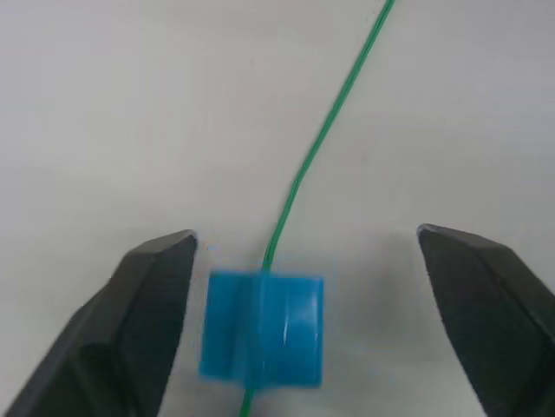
**Question:** What does the blue block measure across? [cm]
**Answer:** 3.2 centimeters

